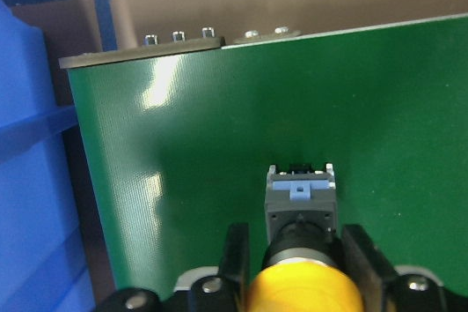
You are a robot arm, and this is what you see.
my fingertips and the blue plastic bin at [33, 268]: how far apart? A rough figure will do. Answer in a sentence.
The fingertips are 0.16 m from the blue plastic bin at [33, 268].
